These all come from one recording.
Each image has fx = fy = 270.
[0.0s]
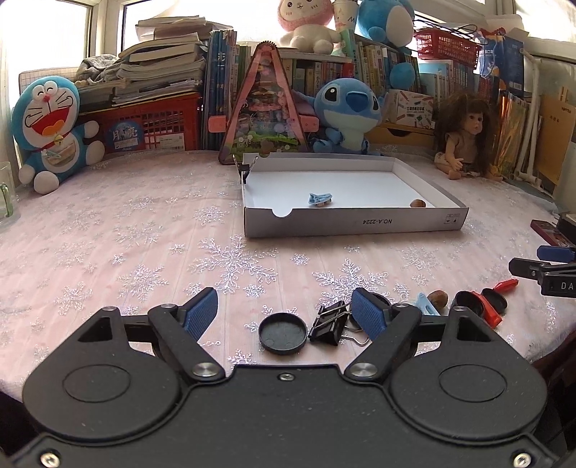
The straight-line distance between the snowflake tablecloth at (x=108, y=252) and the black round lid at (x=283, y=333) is 20.6 centimeters.
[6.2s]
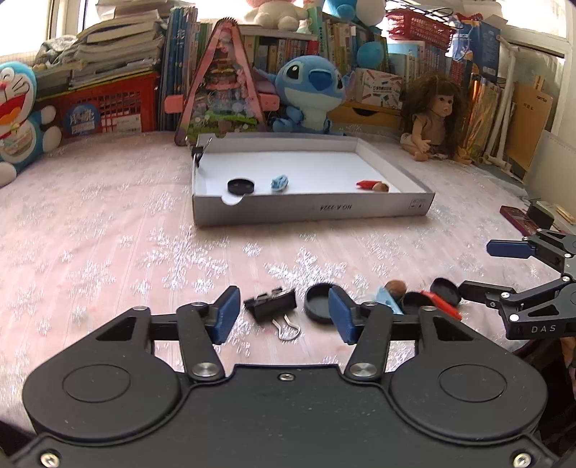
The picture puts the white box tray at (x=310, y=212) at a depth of 28.2 centimeters.
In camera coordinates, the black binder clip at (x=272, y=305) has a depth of 18.1 centimeters.
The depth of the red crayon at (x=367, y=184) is 37.2 centimeters.
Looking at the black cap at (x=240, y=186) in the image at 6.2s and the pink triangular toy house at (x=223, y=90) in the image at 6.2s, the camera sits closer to the black cap.
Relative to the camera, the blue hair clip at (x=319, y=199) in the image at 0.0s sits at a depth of 35.3 centimeters.
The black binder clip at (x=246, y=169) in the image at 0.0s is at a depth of 37.9 centimeters.
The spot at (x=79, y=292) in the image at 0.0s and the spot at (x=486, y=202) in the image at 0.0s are 65.8 centimeters apart.
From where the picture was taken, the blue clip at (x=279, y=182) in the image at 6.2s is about 33.0 centimeters away.
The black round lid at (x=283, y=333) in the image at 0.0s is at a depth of 17.9 centimeters.
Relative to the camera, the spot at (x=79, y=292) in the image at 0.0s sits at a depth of 18.7 centimeters.
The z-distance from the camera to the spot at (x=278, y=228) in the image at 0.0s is 28.0 centimeters.
